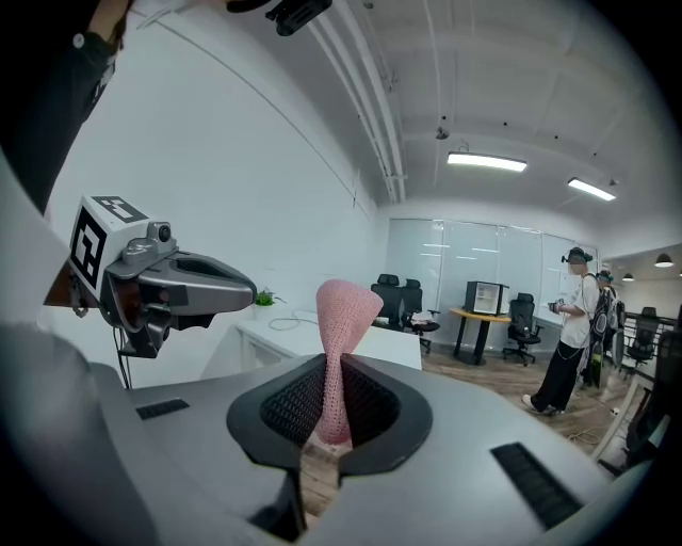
How far is the point at [277, 325] from me, looking through this camera? -> roughly 0.85 m
Give me the range from the camera to the point at [217, 211]. -> roughly 0.67 m
Find the distance between the point at [470, 228] and the camera. -> roughly 2.61 m
How far away does the point at [351, 149] sit from the point where this was shot? -> roughly 1.94 m
Which is further into the scene, the point at [337, 167] or the point at [375, 189]? -> the point at [375, 189]
How far from the camera would you say the point at [314, 279] is? -> roughly 1.50 m
Could you tell me how far apart the point at [351, 149] and the point at [277, 325] really are? -> roughly 2.38 m
Find the distance between the point at [314, 279] and the point at [217, 211]. -> roughly 0.99 m
